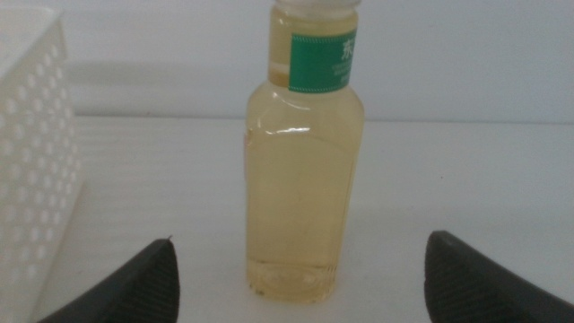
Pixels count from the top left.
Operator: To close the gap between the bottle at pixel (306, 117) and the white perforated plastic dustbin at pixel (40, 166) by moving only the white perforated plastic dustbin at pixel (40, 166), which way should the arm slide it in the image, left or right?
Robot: right
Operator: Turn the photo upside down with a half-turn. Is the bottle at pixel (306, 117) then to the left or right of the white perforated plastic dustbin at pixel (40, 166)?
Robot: left
